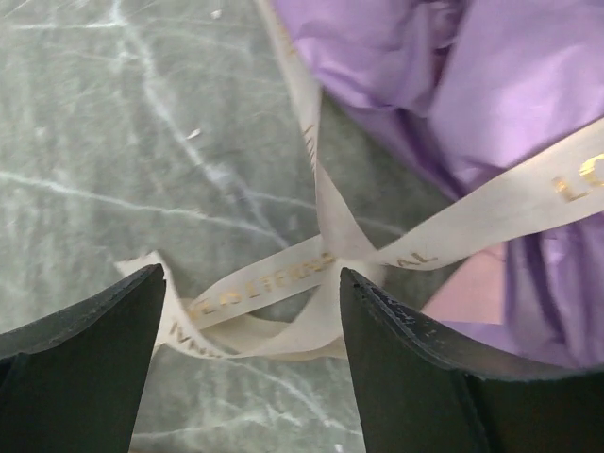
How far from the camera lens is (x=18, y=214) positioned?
0.274 metres

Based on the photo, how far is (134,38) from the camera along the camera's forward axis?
0.264 meters

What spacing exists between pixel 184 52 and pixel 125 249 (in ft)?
0.433

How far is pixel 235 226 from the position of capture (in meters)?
0.238

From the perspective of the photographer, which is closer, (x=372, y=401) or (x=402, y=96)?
(x=372, y=401)

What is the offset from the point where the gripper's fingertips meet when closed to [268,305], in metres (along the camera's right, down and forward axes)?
(0.000, 0.026, 0.082)

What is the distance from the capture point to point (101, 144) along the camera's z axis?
0.263 m

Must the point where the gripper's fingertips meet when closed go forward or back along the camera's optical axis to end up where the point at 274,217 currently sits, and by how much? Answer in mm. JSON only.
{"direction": "forward", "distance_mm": 86}

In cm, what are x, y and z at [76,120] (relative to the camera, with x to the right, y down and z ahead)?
(-15.6, -7.4, 26.9)

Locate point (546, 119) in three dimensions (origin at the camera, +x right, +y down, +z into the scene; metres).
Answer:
(0.072, -0.032, 0.127)

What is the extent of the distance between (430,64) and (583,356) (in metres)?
0.122

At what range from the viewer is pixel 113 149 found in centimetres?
26.1

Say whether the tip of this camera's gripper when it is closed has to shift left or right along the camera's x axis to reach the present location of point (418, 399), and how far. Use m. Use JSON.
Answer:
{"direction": "right", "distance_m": 0.040}

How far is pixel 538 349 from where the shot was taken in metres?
0.147

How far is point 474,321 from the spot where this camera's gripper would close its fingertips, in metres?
0.083

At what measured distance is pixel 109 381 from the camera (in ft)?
0.313

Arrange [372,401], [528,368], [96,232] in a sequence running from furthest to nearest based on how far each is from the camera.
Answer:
[96,232]
[372,401]
[528,368]

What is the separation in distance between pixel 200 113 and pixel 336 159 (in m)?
0.091

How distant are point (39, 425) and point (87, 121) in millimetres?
250

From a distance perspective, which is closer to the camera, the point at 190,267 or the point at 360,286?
the point at 360,286

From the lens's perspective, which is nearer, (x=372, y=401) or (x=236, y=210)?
(x=372, y=401)

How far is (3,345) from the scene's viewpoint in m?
0.072

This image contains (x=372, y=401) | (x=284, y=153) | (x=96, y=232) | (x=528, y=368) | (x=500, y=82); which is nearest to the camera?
(x=528, y=368)

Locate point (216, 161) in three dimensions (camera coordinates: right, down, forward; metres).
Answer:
(-0.052, -0.039, 0.244)

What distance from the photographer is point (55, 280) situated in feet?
0.861

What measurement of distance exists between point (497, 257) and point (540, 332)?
0.029 metres

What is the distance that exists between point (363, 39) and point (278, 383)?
0.592 feet
